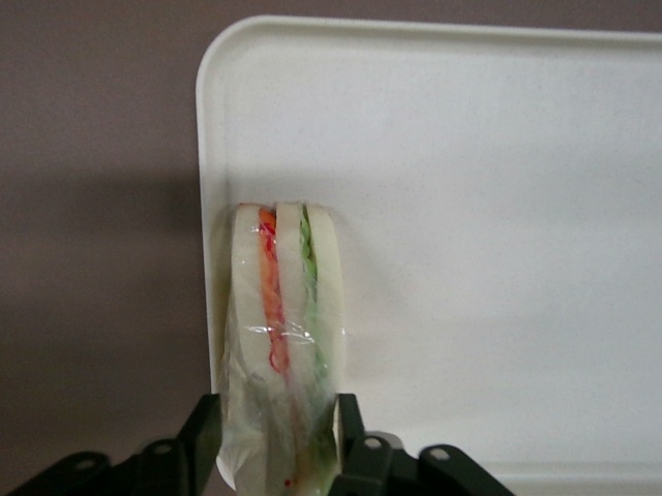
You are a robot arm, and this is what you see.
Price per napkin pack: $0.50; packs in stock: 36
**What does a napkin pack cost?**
$0.50

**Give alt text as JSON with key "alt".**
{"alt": "A wrapped sandwich between black gripper fingers at the edge of a white tray"}

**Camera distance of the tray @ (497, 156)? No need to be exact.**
208 millimetres

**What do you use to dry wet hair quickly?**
A hair dryer

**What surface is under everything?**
A plain, brownish-grey surface lies underneath.

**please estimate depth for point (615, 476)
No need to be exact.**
261 millimetres

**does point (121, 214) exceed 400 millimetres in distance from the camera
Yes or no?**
no

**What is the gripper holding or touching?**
The gripper's fingers are around a sandwich in clear wrapping.

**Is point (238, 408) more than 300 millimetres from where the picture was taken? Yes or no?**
no

